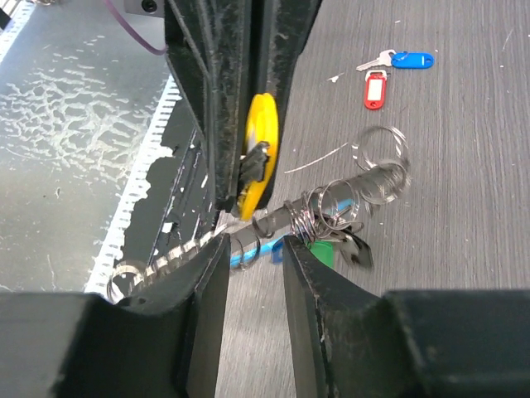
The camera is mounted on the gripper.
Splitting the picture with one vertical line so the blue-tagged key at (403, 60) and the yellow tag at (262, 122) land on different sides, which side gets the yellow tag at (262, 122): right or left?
Left.
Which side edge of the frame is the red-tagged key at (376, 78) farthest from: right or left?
Left.
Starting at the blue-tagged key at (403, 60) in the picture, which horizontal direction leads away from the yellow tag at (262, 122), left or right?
Right.
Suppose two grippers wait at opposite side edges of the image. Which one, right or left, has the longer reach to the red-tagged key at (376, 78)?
Left.
